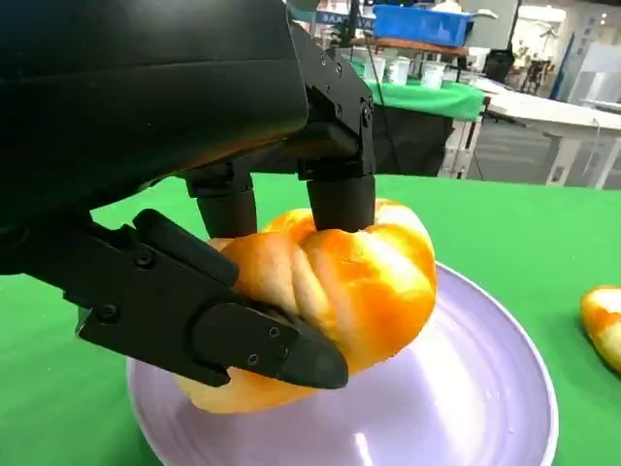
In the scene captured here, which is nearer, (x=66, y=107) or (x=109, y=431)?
(x=66, y=107)

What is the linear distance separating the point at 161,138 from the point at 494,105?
112.0cm

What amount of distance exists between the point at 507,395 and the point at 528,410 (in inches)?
0.54

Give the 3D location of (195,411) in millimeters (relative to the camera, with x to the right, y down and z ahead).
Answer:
(-51, 75, 160)

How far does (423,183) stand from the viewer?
50.3 centimetres

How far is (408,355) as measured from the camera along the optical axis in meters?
0.21

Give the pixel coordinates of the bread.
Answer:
(344, 282)

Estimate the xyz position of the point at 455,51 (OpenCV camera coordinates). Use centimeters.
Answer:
(35.9, -47.2, 97.5)

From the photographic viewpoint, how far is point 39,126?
2.10 inches

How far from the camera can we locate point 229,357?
9.1 centimetres

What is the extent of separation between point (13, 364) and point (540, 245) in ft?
1.33

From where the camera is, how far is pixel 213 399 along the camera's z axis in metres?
0.12

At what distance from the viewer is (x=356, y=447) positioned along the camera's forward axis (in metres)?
0.16

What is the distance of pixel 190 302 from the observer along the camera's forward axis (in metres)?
0.09

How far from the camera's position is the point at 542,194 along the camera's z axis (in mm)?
514

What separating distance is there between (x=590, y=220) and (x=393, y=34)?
724mm

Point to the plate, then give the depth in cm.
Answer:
[466, 402], 18.2 cm

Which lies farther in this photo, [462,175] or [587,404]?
[462,175]

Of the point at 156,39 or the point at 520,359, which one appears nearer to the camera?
the point at 156,39
